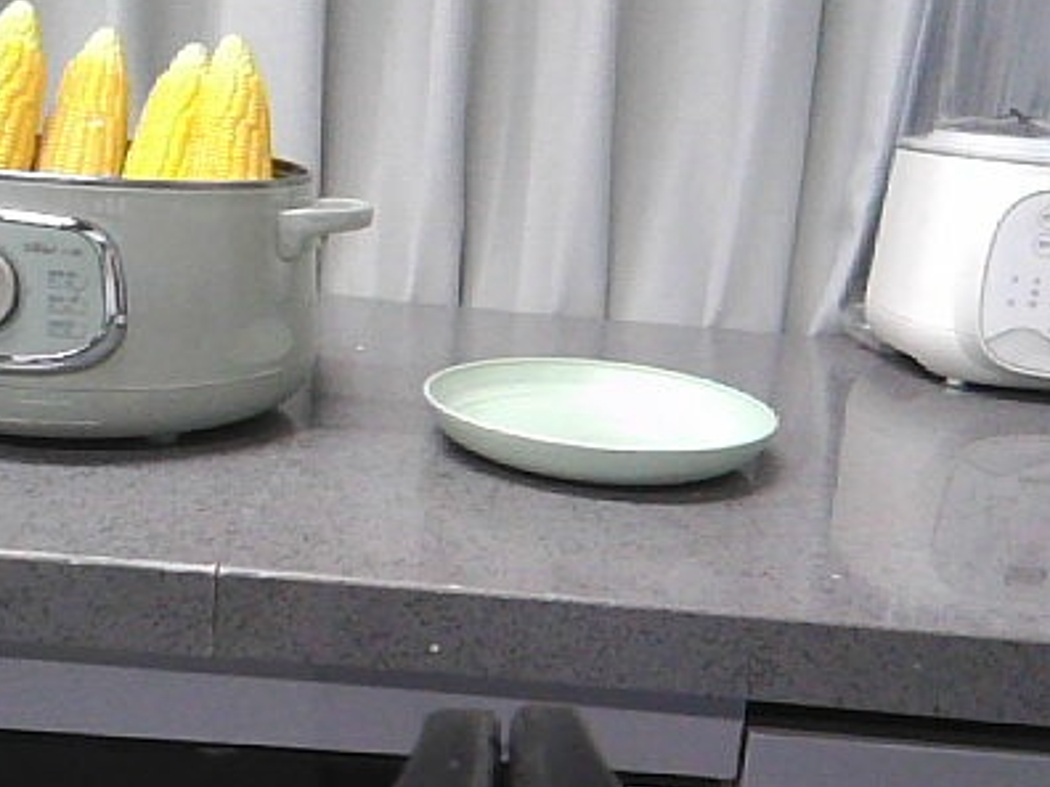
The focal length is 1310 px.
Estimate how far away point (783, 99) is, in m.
1.085
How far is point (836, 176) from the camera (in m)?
1.116
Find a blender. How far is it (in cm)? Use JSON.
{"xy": [1035, 242], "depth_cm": 91.2}
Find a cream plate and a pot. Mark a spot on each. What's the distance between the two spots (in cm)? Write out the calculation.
Cream plate: pixel (547, 414), depth ≈ 77.7 cm
Pot: pixel (17, 300), depth ≈ 60.4 cm
Offset across the image ≈ 25.2 cm
Depth offset = 77.7 - 60.4 = 17.3 cm
Distance = √(offset across the image² + depth offset²) = √(25.2² + 17.3²) = 30.6 cm
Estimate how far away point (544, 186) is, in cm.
112.4
